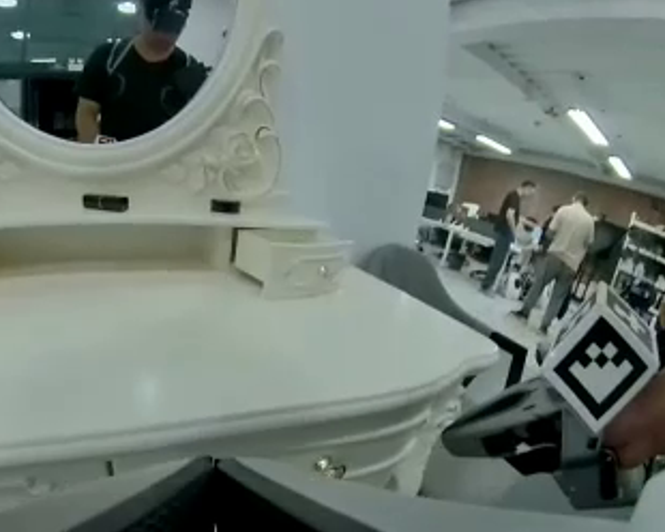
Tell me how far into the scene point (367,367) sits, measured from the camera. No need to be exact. 32 cm
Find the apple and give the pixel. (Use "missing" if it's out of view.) missing
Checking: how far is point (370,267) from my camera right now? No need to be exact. 86 cm
